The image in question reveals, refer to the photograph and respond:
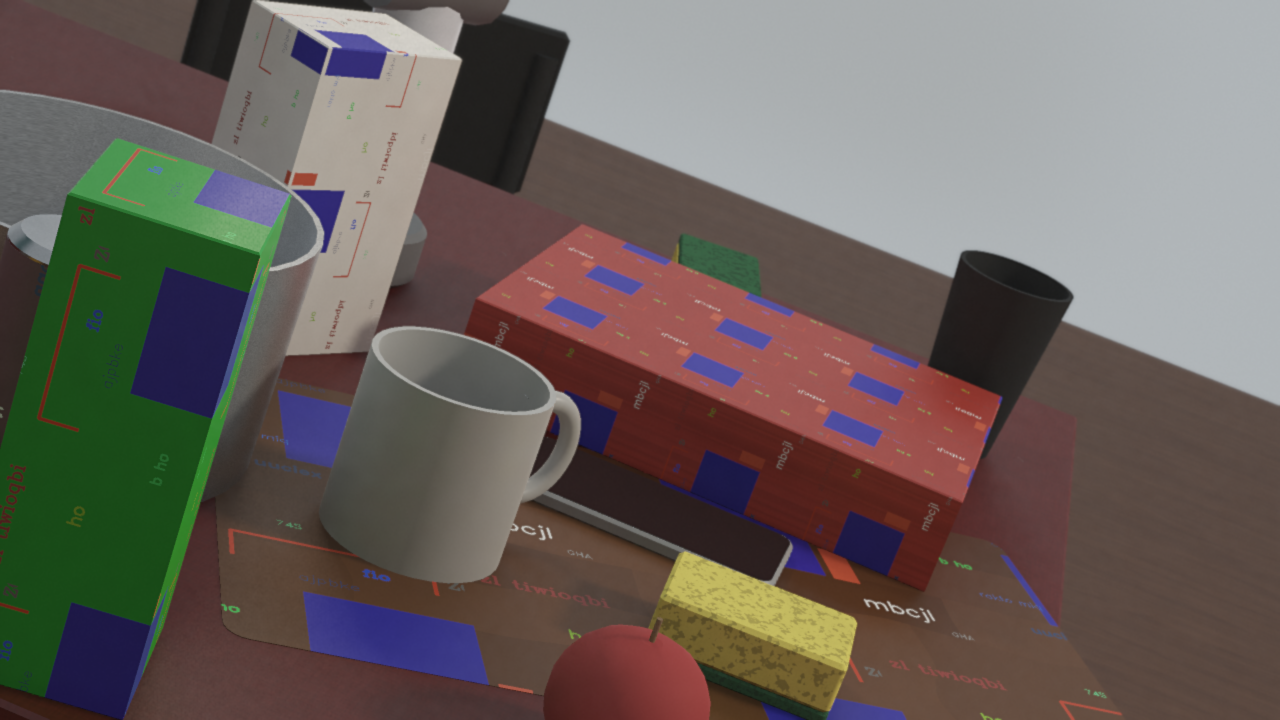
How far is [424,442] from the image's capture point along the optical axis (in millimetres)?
975

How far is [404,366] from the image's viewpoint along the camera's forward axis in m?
1.04

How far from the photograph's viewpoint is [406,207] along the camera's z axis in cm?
119.4

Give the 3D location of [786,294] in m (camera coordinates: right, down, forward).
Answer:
(0.327, -0.146, 5.020)

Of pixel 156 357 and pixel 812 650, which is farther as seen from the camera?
pixel 812 650

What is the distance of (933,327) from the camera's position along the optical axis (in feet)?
16.96

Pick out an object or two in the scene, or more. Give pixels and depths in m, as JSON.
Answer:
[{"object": "box", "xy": [339, 146], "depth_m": 1.139}, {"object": "cup", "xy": [997, 327], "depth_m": 1.359}]

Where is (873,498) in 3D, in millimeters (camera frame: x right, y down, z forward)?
(121, 72, 1169)

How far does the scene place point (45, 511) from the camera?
786 mm

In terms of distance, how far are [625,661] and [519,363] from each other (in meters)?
0.22

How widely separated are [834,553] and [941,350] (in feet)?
0.81

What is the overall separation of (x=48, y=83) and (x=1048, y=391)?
3.77 metres

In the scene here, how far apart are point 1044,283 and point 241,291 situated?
757 millimetres

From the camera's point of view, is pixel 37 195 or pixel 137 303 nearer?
pixel 137 303

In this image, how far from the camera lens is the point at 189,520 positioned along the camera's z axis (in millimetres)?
833

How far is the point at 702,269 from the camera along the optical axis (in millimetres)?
1456

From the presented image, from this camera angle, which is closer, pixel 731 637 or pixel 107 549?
pixel 107 549

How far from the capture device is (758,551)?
3.711 feet
